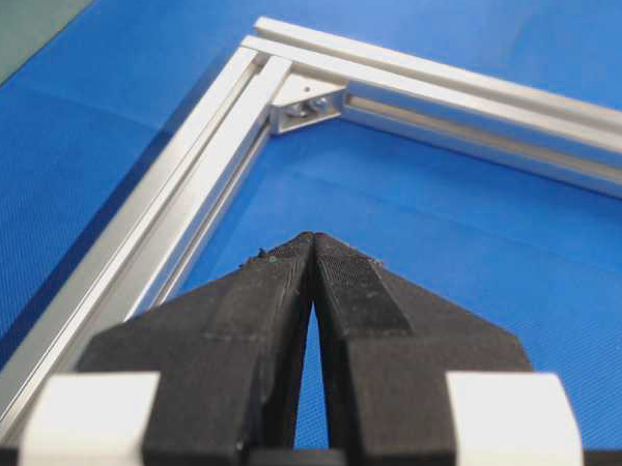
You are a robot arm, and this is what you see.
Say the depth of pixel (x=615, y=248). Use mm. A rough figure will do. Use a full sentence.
Looking through the camera, pixel (x=615, y=248) is about 287 mm away.
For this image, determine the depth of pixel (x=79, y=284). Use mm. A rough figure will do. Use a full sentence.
Measured from the camera, pixel (x=79, y=284) is 228 mm away.
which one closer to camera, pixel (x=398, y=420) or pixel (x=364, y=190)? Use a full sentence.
Of pixel (x=398, y=420) and pixel (x=364, y=190), nearest the camera position is pixel (x=398, y=420).
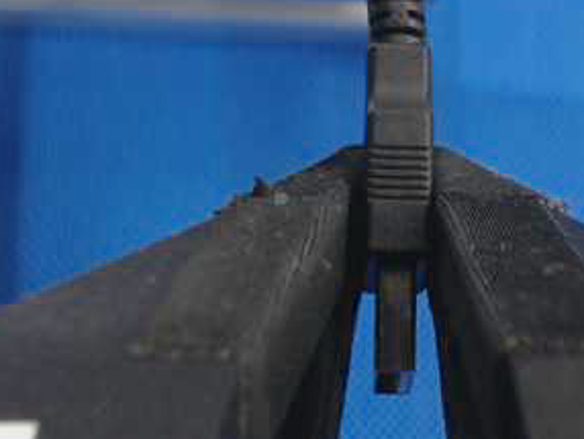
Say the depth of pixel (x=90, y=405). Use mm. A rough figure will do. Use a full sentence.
Looking through the camera, pixel (x=90, y=405) is about 72 mm away.
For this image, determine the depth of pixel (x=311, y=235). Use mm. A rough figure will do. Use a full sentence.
Measured from the camera, pixel (x=311, y=235) is 111 mm away.
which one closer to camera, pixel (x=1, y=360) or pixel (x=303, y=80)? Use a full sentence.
Of pixel (x=1, y=360) and pixel (x=303, y=80), nearest the camera position is pixel (x=1, y=360).
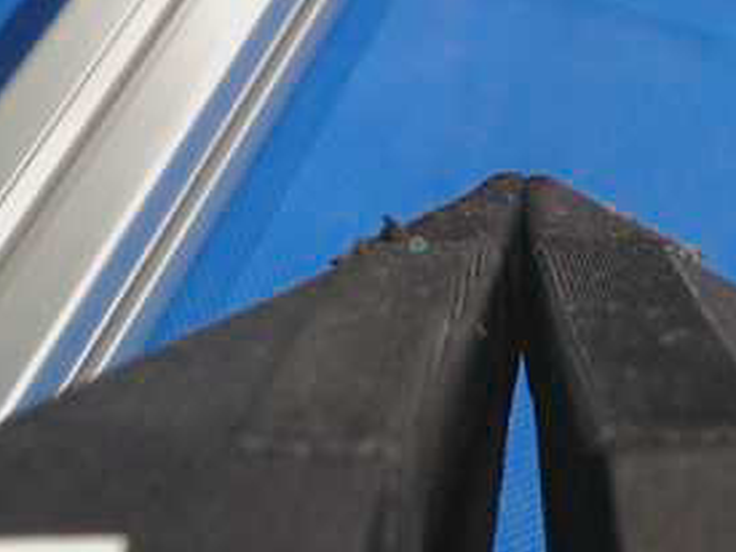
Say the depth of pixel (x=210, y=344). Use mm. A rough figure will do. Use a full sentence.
Looking through the camera, pixel (x=210, y=344) is about 96 mm away.
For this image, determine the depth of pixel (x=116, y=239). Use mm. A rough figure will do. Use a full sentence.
Measured from the camera, pixel (x=116, y=239) is 233 mm away.
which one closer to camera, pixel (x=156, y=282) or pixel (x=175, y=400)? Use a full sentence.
Of pixel (x=156, y=282) and pixel (x=175, y=400), nearest the camera position is pixel (x=175, y=400).
